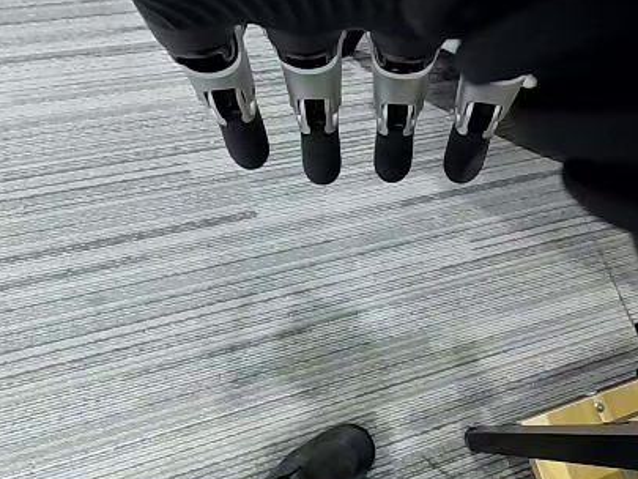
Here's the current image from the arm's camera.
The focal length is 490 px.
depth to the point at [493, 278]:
665 millimetres.
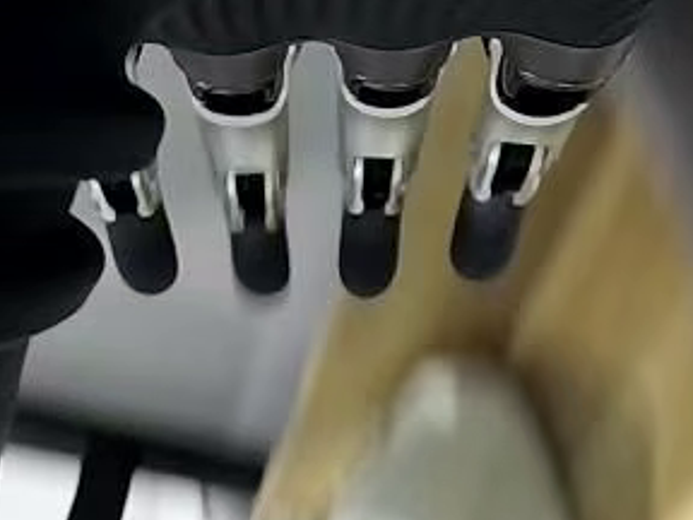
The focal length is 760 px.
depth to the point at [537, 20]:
91 millimetres.
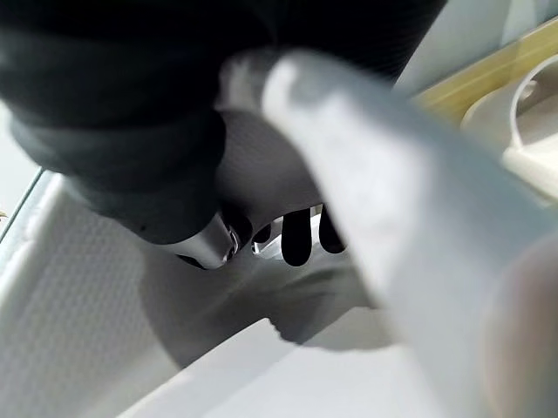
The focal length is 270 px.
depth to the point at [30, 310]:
74 millimetres.
